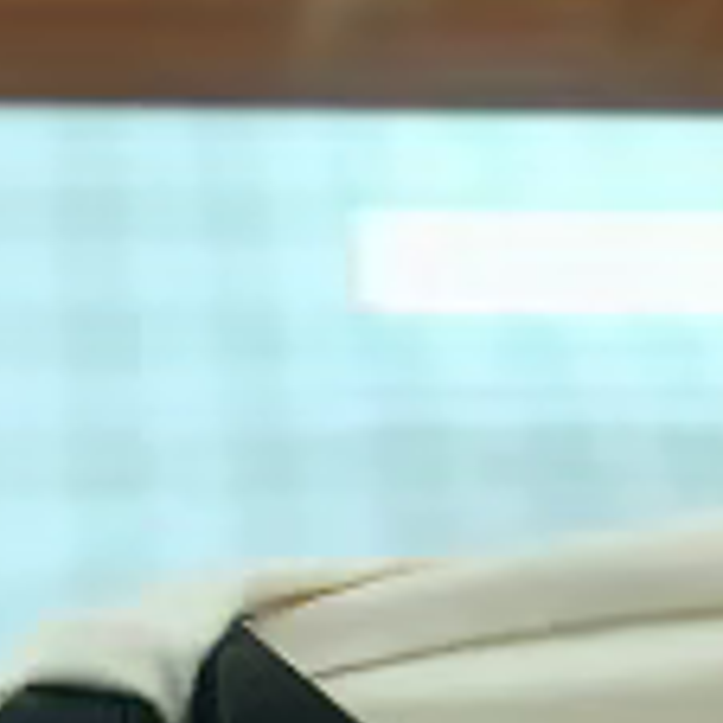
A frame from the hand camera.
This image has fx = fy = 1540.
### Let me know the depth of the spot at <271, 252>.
Roughly 831 mm from the viewpoint.

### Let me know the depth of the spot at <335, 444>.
Roughly 769 mm from the viewpoint.

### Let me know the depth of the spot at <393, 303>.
Roughly 827 mm from the viewpoint.

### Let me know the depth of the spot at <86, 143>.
Roughly 848 mm from the viewpoint.

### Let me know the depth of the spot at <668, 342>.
Roughly 850 mm from the viewpoint.

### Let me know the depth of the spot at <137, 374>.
Roughly 768 mm from the viewpoint.

